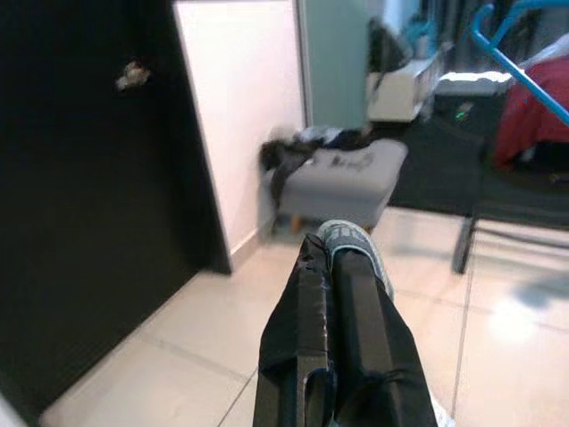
What's the length of the vector from pixel (235, 378) to pixel (269, 349)? Use inches. Answer: 41.0 in
Tell me the distance from the camera to pixel (522, 316). Use inches. Answer: 41.9 in
Distance of pixel (383, 298) relative to pixel (472, 268)? Use inches. Answer: 54.7 in
checking depth order, pixel (472, 268) or pixel (350, 405) nearer the camera? Answer: pixel (350, 405)
From where this photo was taken, how far away is pixel (359, 293)? Use inches. Answer: 2.9 in
